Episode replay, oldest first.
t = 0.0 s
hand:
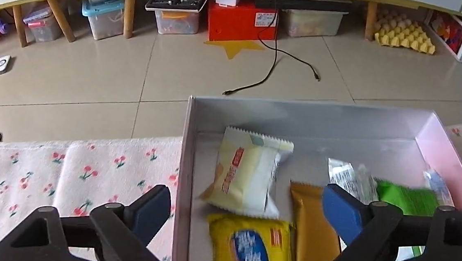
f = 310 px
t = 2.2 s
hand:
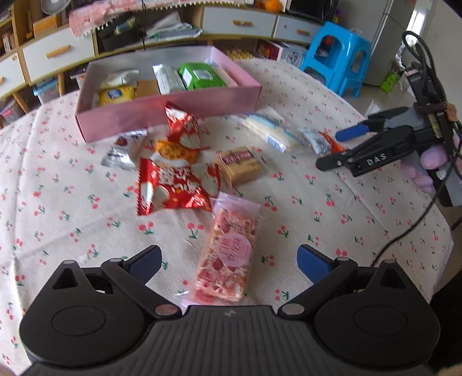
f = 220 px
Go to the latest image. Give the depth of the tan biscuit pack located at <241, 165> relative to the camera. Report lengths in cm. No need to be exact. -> 21 cm.
